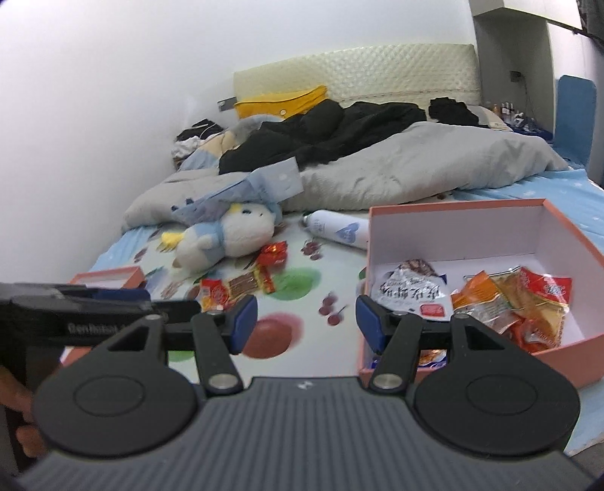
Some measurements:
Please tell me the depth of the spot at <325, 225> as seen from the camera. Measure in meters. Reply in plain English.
0.58 m, roughly.

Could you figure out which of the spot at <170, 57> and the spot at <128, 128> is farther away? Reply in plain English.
The spot at <170, 57> is further away.

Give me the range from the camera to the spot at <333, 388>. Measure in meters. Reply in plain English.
That's 0.05 m.

